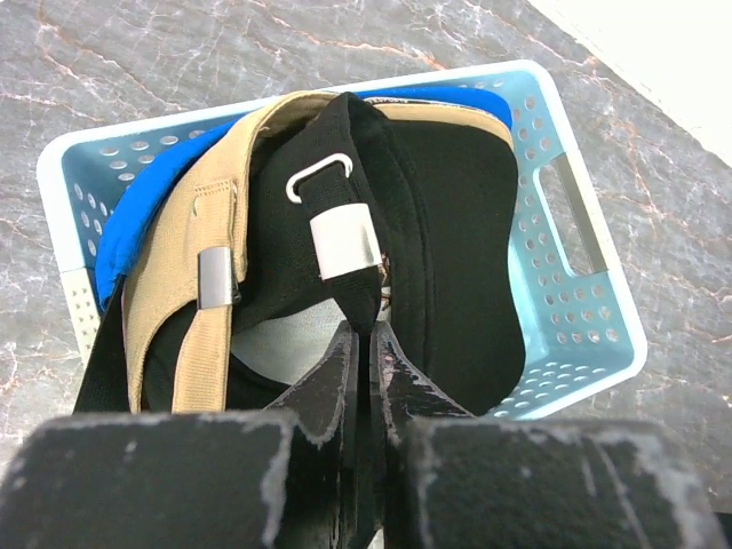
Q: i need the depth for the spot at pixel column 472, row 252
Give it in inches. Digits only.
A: 11.3
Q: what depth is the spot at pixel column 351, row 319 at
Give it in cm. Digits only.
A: 13.1
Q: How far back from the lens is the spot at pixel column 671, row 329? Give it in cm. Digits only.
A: 38.3
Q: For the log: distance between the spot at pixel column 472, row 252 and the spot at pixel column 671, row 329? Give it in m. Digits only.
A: 0.226
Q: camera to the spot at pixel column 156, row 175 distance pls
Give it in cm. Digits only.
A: 18.2
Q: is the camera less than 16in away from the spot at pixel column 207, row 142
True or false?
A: True
